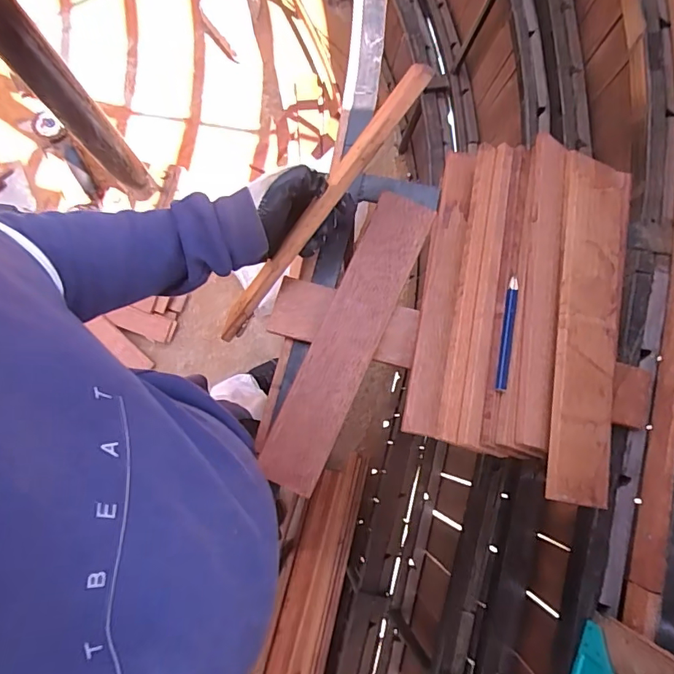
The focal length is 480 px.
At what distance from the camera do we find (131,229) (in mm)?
451

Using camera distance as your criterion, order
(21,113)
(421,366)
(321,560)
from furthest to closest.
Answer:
(21,113), (321,560), (421,366)

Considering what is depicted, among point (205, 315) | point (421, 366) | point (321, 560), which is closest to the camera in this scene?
point (421, 366)

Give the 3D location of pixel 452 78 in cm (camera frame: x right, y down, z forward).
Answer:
(28.5, -63.8, 118.1)

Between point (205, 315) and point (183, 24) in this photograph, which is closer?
point (205, 315)

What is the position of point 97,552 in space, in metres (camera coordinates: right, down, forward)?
(-0.110, 0.099, 0.222)

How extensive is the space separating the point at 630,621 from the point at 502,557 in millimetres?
253

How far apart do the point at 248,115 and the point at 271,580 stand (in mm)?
1418

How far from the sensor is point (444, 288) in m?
0.521

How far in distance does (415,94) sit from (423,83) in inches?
0.42

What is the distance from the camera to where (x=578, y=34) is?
822 mm

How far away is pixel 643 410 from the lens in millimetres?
496

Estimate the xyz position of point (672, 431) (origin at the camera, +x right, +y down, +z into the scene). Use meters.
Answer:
(0.335, 0.094, 0.470)

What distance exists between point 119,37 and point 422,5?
978 millimetres

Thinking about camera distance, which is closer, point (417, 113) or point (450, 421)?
point (450, 421)

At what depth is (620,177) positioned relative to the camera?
0.541 meters

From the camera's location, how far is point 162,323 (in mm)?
1347

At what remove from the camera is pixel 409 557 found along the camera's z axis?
976mm

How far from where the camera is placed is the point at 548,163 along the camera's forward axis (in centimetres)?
51.8

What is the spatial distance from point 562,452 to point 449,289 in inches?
7.87

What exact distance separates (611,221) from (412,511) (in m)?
0.718

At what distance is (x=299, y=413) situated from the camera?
48.9 cm
